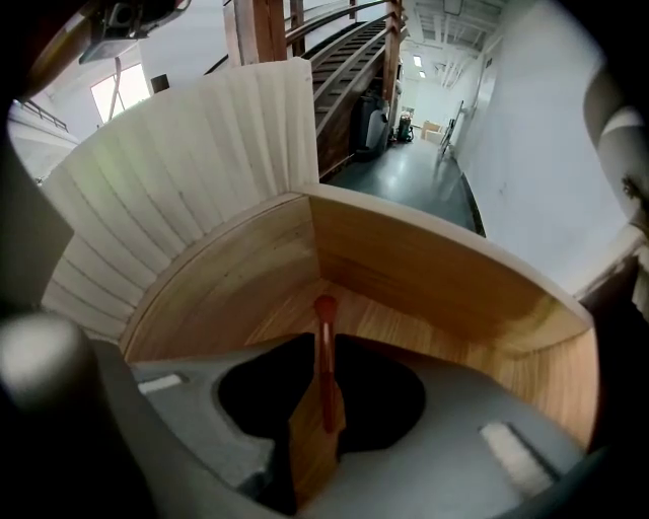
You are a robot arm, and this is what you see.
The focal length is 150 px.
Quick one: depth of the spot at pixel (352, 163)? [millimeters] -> Around 1756 mm
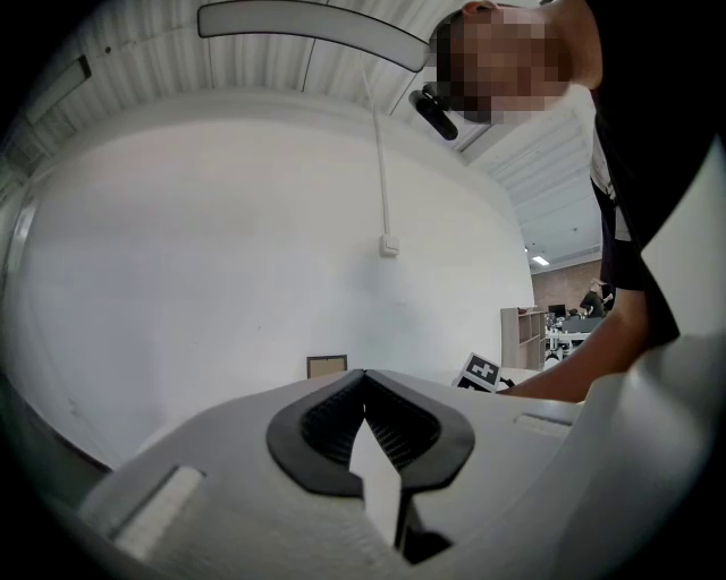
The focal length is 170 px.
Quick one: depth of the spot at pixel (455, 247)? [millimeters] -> Around 1079 mm
